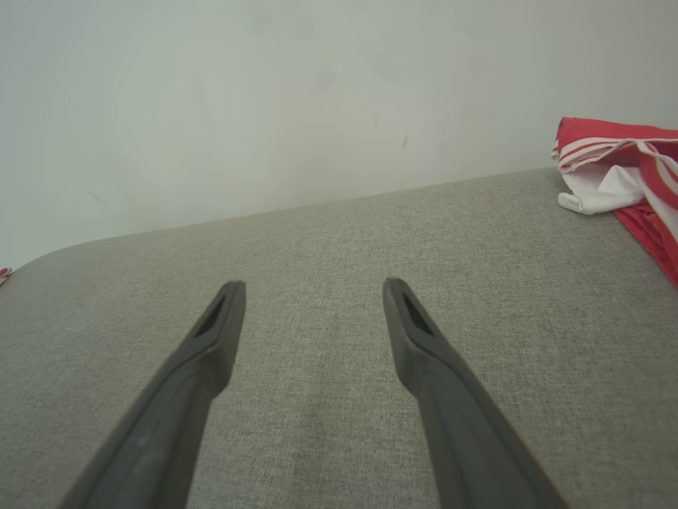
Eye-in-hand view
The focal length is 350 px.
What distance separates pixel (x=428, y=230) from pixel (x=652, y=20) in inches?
~13.1 in
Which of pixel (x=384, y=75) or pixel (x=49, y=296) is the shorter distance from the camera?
pixel (x=49, y=296)
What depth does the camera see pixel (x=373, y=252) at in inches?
~9.2 in
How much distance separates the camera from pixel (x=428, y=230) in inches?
~9.6 in
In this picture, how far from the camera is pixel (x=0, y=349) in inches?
~10.2 in
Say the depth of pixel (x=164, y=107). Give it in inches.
~18.8 in
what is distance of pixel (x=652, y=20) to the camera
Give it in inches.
~12.8 in
